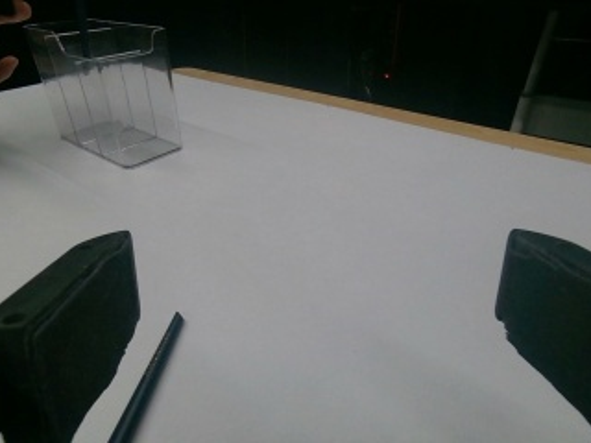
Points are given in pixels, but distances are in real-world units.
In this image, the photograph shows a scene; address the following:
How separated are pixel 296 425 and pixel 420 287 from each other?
0.326ft

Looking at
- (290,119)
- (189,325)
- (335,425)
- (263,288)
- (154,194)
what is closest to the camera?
(335,425)

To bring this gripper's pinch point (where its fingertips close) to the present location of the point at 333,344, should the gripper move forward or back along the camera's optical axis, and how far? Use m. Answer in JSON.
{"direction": "forward", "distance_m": 0.065}

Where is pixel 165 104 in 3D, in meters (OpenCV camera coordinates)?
(-0.109, -0.098, 0.331)

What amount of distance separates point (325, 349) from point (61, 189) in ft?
0.792

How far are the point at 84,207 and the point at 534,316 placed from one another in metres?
0.276

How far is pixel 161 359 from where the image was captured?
167 millimetres

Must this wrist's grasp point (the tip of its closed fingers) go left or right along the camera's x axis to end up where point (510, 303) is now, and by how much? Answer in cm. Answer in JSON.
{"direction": "right", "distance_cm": 4.1}

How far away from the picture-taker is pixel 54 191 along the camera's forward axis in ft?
0.963

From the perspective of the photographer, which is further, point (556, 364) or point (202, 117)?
point (202, 117)

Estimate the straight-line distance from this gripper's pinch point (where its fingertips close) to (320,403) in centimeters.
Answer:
7.3

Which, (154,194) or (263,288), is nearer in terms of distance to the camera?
(263,288)

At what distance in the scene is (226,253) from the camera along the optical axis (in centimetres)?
23.2

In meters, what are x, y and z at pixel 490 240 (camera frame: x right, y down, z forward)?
(0.117, 0.012, 0.245)

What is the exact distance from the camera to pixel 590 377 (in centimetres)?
6.7

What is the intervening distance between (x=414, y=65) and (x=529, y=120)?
1.813 ft

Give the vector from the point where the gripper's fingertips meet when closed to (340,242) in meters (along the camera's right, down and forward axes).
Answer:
(0.022, 0.004, 0.129)

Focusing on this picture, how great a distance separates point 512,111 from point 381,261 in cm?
169.8

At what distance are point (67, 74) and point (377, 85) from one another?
1.844 metres

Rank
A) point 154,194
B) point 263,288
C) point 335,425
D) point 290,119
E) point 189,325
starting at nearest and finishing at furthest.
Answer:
point 335,425
point 189,325
point 263,288
point 154,194
point 290,119

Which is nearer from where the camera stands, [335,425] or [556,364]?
[556,364]

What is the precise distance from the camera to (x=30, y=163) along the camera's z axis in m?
0.336

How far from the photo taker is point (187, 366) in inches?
6.52

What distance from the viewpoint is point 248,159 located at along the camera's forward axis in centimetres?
34.2

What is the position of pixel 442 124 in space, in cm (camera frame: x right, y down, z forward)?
(16.8, -11.2, 46.8)

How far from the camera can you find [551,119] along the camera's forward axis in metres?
1.491

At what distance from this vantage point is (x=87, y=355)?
0.224ft
